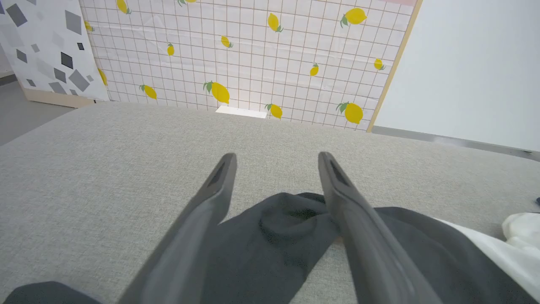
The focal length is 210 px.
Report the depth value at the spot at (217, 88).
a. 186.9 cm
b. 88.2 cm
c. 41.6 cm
b.
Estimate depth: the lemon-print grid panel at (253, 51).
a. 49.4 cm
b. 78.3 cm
b.
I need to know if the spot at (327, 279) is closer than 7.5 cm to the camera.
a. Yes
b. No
b.
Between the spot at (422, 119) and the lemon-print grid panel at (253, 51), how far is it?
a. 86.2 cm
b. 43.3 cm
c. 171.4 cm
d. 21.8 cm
a.
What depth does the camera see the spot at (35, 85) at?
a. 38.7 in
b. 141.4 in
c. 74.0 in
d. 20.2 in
a.
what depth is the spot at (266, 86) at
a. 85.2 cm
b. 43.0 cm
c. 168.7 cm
a.
